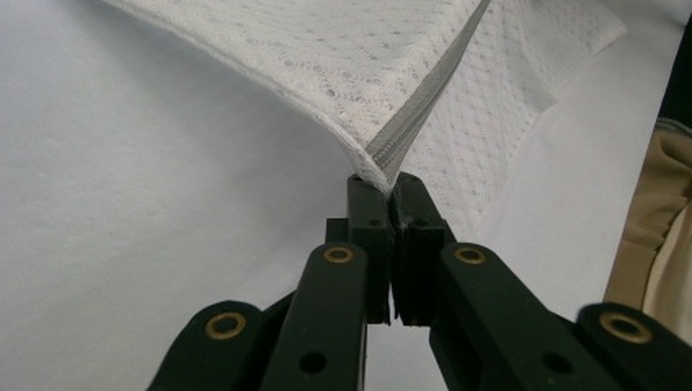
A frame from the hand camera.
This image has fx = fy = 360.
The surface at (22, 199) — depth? Close to 9.7 cm.
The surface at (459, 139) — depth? Close to 16.4 cm.
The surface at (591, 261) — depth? Close to 17.9 cm.
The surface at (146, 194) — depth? Close to 10.8 cm.
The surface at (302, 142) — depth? Close to 13.3 cm.
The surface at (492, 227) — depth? Close to 15.8 cm.
